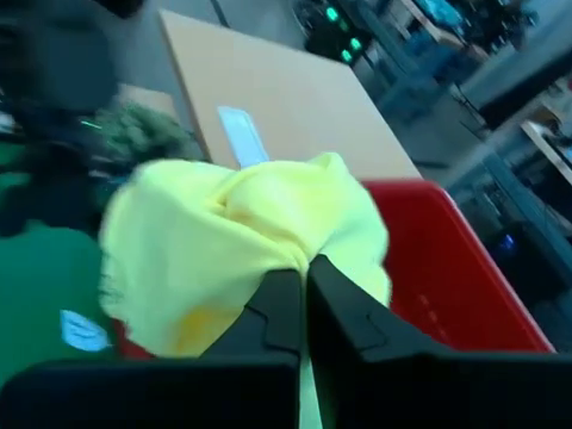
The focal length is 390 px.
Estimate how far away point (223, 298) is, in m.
0.10
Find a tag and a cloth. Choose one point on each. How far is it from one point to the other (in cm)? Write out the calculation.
Tag: pixel (84, 334), depth ≈ 49.5 cm
Cloth: pixel (207, 224), depth ≈ 11.0 cm
Gap across the image ≈ 25.9 cm
Depth gap = 49.5 − 11.0 = 38.5 cm
Straight-line distance = √(gap across the image² + depth gap²) = √(25.9² + 38.5²) = 46.4 cm
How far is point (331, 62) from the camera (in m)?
1.31
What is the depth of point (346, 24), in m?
3.04
